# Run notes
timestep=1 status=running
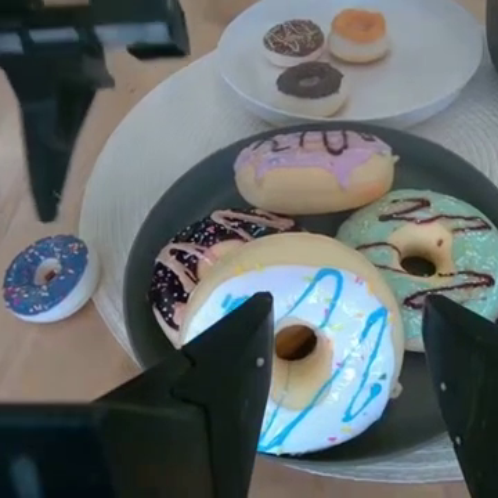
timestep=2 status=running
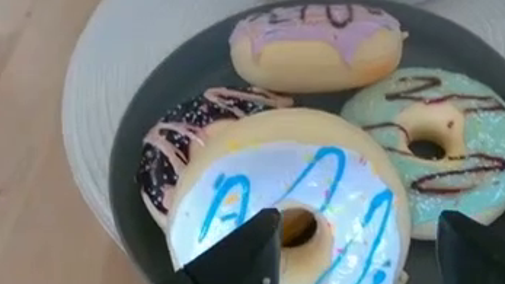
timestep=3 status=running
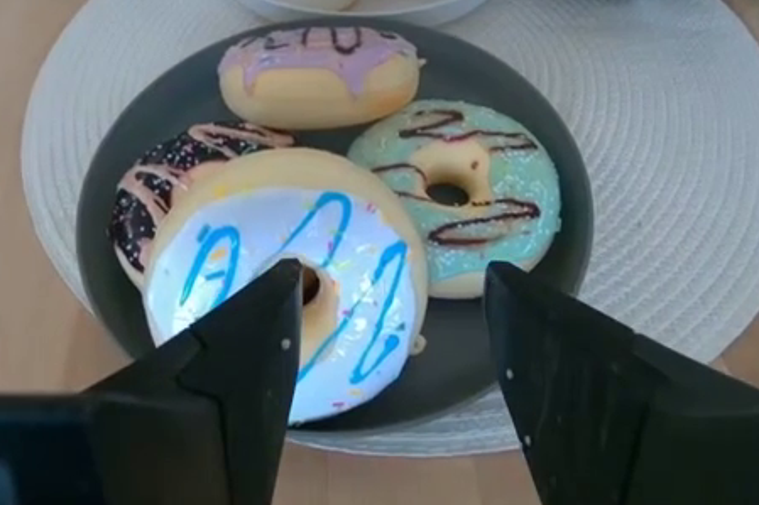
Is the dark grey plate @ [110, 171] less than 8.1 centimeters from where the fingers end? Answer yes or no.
no
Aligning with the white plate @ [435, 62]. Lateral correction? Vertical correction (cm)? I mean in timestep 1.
right 8.3 centimeters, up 6.8 centimeters
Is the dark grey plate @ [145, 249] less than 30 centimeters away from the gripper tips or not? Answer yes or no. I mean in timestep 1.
yes
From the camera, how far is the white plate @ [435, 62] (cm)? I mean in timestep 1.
33.1 centimeters
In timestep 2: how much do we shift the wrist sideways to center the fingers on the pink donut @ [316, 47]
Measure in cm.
left 1.1 centimeters
